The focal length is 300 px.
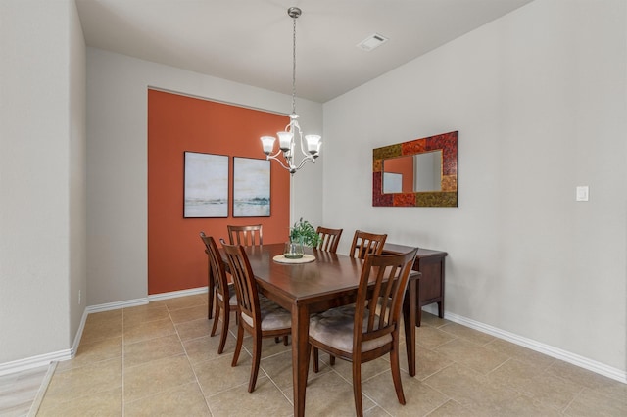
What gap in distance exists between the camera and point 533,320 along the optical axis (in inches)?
101

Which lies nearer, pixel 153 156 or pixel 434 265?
pixel 434 265

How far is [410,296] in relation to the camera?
2.08 m

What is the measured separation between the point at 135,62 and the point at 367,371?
13.2 feet

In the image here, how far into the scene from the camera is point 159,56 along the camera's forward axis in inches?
139

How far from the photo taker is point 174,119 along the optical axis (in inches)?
152

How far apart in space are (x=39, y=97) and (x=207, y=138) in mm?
1935

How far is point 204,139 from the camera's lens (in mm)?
4070

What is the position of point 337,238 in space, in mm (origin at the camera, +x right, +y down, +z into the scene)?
(249, 311, 3168)

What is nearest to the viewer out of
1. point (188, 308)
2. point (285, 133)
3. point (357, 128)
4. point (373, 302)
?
point (373, 302)

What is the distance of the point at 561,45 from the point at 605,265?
5.63ft

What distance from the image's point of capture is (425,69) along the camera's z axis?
3.45 meters

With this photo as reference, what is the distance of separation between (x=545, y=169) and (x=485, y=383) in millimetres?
1724

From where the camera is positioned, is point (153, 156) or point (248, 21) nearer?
point (248, 21)

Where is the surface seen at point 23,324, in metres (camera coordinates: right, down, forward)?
(-2.10, 0.84, 2.20)

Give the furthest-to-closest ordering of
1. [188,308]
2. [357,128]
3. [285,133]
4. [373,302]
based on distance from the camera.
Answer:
[357,128] → [188,308] → [285,133] → [373,302]

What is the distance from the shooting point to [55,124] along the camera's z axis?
2.30m

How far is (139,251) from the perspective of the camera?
11.8ft

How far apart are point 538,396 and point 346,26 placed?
3296 millimetres

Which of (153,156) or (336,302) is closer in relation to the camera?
(336,302)

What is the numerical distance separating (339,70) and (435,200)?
203cm

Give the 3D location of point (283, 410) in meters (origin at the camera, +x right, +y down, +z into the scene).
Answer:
(-0.17, 1.18, 1.78)

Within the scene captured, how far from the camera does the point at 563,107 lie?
94.0 inches
